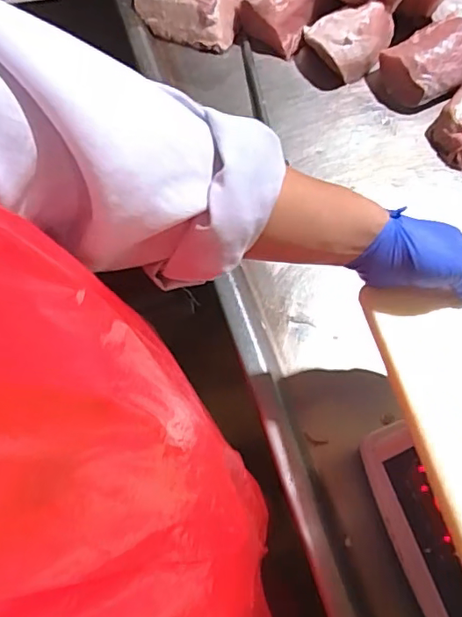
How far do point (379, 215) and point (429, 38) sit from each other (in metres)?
0.611

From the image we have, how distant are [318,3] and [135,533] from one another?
92.7 cm

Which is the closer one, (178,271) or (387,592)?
(178,271)

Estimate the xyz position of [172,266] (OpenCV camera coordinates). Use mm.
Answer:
(-42, -31, 413)

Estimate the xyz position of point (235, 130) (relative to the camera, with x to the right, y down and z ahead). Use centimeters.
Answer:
(0.4, -12.1, 37.7)

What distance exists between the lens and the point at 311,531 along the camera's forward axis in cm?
57.2

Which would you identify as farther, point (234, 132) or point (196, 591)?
point (234, 132)

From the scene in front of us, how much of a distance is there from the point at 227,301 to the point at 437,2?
67.5 centimetres

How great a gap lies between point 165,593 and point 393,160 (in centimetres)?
72.2

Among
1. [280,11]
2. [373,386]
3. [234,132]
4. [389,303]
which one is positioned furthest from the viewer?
[280,11]

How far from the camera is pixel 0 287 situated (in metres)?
0.223

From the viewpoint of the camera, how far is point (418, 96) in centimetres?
83.4

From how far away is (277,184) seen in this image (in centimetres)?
37.9

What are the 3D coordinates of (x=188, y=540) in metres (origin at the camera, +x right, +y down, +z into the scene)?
(-0.020, 0.112, 0.268)

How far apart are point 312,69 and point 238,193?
0.666 meters

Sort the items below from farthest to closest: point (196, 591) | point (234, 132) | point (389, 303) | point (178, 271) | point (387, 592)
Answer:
1. point (387, 592)
2. point (389, 303)
3. point (178, 271)
4. point (234, 132)
5. point (196, 591)

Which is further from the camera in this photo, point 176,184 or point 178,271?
point 178,271

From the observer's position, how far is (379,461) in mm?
546

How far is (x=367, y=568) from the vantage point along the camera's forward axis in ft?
1.831

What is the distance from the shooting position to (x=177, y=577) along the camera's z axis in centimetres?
25.9

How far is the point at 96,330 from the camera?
0.267 metres

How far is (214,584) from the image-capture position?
11.49 inches

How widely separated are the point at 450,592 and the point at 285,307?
1.159 feet
